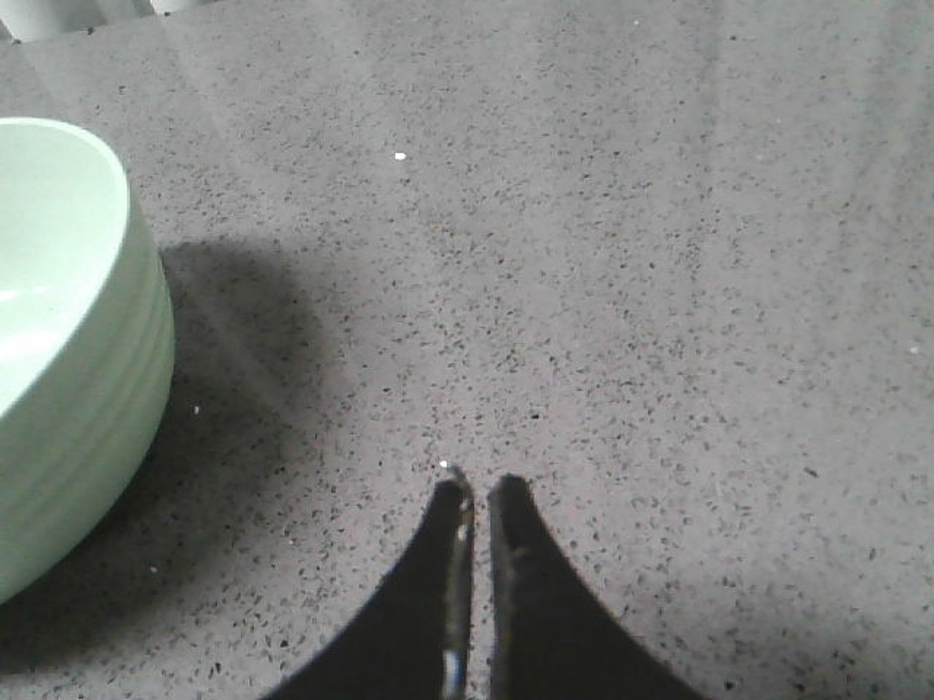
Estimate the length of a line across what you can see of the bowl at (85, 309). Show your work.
Real size ≈ 13.3 cm
Opposite edges: (86, 131), (86, 533)
Size in pixels = 533 - 131 = 402 px
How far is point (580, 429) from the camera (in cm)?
24.7
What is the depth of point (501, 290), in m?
0.297
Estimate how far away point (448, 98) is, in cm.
40.4
